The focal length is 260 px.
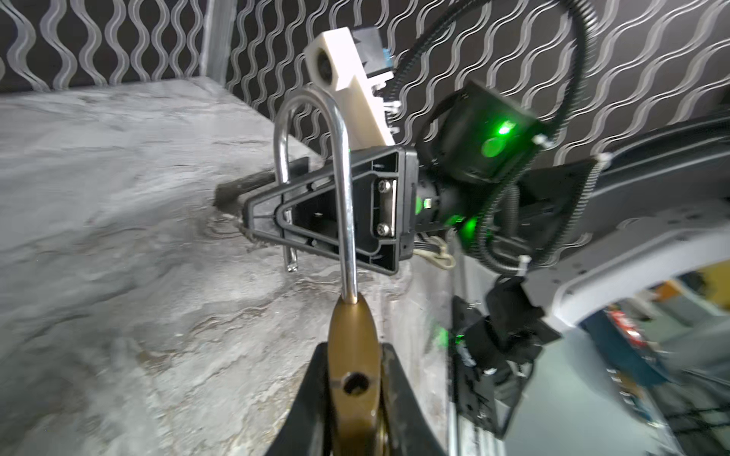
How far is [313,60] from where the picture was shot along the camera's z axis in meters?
0.175

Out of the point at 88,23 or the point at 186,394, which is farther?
the point at 88,23

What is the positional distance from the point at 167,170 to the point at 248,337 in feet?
0.883

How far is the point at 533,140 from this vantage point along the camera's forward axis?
0.182m

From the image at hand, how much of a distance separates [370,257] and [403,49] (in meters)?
0.508

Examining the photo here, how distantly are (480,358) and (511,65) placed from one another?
0.480 meters

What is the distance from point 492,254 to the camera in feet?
0.738

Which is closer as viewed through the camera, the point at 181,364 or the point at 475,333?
the point at 181,364

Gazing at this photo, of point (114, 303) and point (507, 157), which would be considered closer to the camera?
point (507, 157)

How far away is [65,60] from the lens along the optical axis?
15.86 inches

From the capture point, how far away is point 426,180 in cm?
21.0

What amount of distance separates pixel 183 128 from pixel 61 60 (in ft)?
0.597

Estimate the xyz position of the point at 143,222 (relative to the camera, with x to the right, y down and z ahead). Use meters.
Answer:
(-0.268, 0.011, 0.318)

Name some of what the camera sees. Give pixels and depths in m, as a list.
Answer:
- brass padlock (354, 355): 0.078 m

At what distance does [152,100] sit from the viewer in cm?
47.1

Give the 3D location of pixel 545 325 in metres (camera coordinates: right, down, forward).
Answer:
(0.235, 0.131, 0.320)

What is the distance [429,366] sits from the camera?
1.249 ft

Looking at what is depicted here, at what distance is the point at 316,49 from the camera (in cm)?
16.7
